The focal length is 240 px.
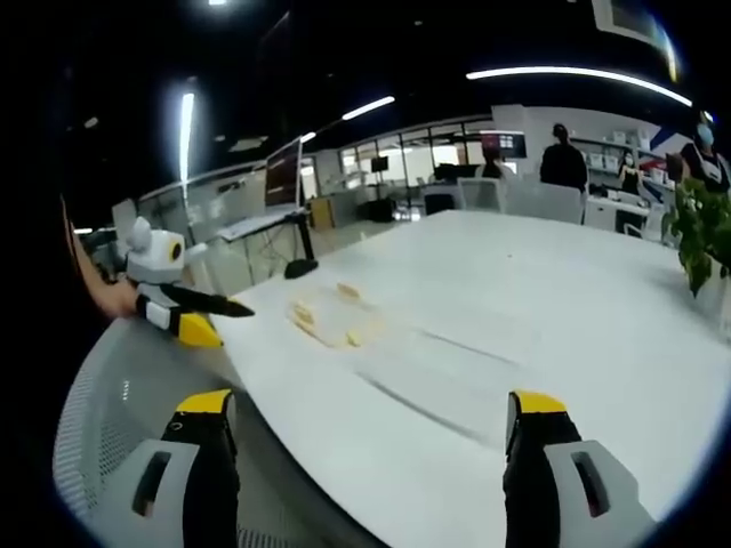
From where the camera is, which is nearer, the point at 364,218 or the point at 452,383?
the point at 452,383

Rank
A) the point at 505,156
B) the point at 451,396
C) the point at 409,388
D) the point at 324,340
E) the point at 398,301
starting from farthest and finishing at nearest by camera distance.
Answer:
1. the point at 505,156
2. the point at 398,301
3. the point at 324,340
4. the point at 409,388
5. the point at 451,396

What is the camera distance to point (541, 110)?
10.085 ft

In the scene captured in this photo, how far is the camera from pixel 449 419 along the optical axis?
0.639ft

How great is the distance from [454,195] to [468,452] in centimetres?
451.1

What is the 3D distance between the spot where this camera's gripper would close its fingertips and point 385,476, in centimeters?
10.8

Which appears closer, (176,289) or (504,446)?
(504,446)

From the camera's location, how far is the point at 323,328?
0.37 meters

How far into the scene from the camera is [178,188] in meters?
3.78

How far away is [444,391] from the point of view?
229 millimetres

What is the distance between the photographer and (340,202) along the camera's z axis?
489.3cm

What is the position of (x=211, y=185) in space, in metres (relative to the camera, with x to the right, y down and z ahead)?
(-3.485, -2.123, 4.208)

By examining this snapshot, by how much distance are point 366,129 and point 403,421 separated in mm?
5992

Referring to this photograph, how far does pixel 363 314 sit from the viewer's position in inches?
15.48

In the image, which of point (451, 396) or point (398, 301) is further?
point (398, 301)

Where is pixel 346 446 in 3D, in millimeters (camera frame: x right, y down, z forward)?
(-21, 152, 184)

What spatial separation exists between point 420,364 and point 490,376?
8.4cm

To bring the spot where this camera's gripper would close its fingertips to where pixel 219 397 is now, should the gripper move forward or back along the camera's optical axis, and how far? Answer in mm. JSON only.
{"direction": "back", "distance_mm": 43}

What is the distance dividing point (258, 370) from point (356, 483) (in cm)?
20.7

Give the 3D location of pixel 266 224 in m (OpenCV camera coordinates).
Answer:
(-0.316, -0.176, 0.682)

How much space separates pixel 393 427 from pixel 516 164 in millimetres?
3693

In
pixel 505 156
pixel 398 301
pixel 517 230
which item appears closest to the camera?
pixel 398 301

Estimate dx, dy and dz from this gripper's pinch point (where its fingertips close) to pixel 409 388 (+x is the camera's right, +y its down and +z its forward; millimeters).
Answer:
(32, 61, 114)

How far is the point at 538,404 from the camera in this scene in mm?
73

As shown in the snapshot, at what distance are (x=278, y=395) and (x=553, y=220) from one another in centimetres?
117.4

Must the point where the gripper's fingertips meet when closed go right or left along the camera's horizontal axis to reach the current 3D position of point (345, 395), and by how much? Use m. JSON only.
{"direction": "left", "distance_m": 0.038}

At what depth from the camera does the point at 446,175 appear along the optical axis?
4681 mm
